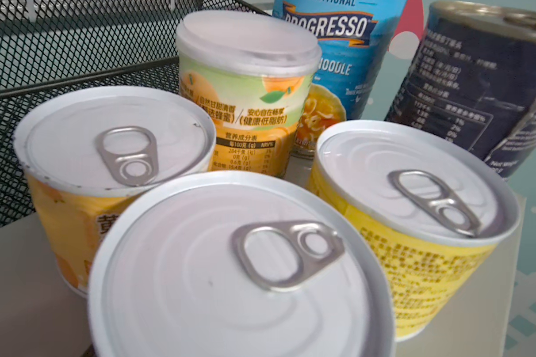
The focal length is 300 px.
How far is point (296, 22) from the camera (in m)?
0.186
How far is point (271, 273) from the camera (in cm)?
7.5
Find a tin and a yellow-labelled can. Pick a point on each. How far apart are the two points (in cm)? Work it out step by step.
Tin: pixel (502, 66), depth ≈ 12.9 cm
Yellow-labelled can: pixel (431, 208), depth ≈ 10.4 cm
Gap in the image plane ≈ 7.3 cm
Depth gap = 12.9 - 10.4 = 2.5 cm
Distance = √(gap in the image plane² + depth gap²) = √(7.3² + 2.5²) = 7.7 cm
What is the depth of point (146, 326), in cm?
6.2
